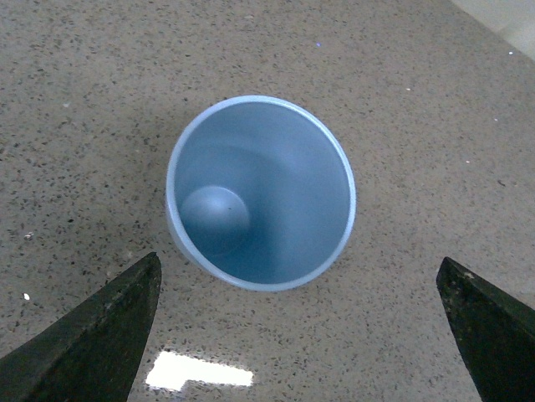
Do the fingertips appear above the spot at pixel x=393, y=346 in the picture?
Yes
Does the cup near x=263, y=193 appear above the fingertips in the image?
Yes
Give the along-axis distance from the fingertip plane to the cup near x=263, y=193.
0.104 m
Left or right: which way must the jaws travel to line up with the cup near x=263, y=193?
Left
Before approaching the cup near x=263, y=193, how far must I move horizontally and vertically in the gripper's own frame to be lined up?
Left: 0.012 m / down: 0.030 m
